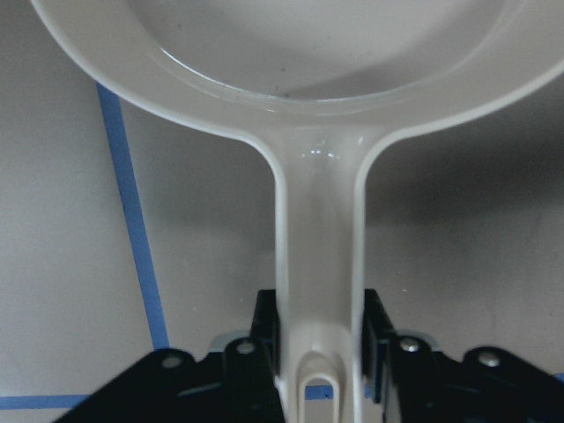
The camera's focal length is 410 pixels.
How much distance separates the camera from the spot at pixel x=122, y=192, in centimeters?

Close to 21.3 cm.

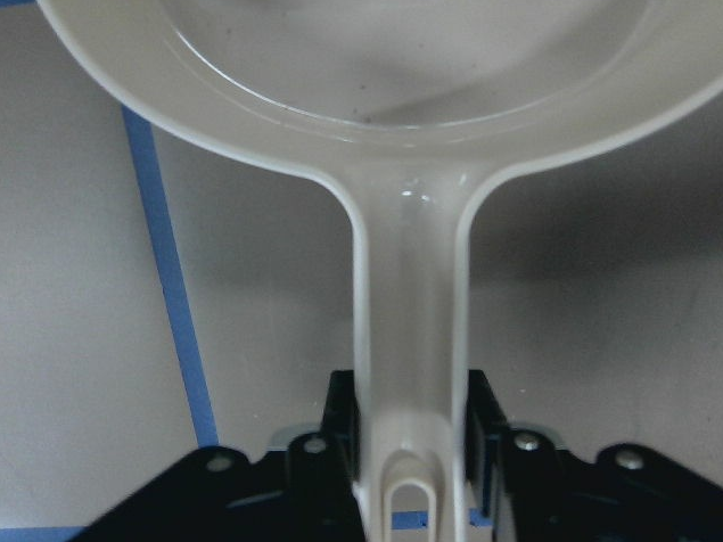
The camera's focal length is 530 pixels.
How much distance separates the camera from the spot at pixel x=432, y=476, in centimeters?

Close to 15.0 cm.

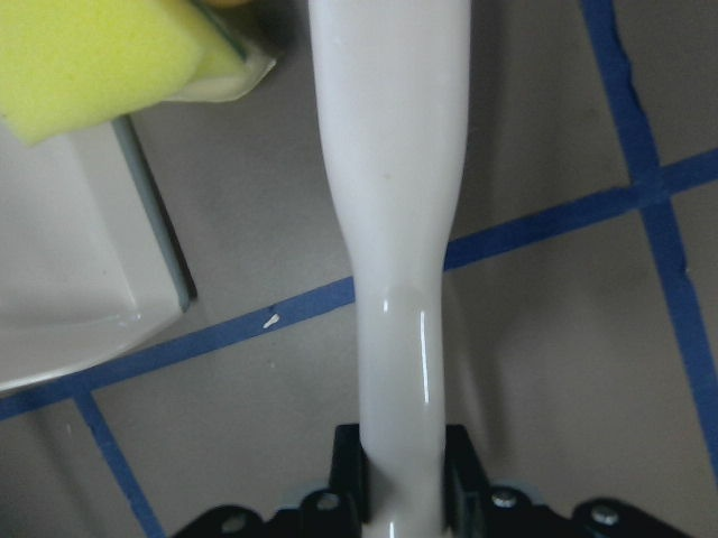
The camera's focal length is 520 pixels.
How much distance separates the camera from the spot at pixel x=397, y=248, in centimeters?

Close to 13.2 cm.

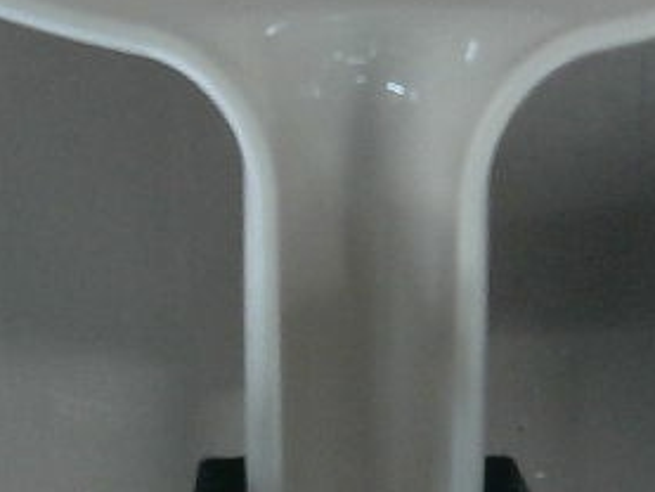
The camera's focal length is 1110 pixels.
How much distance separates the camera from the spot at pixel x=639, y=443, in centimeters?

Close to 21.4 cm.

